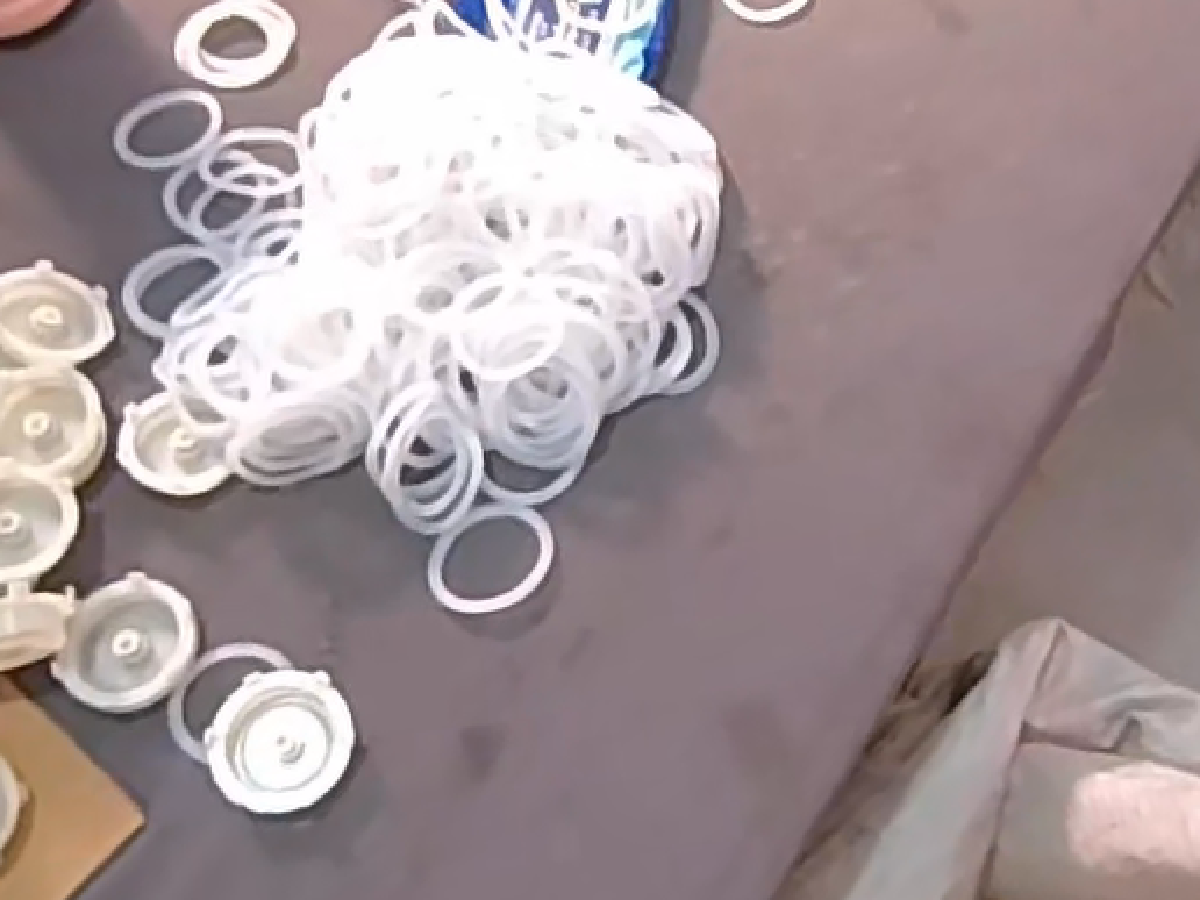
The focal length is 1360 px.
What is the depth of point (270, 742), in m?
0.577
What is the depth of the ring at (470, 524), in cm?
64.1
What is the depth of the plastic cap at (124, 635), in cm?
60.8
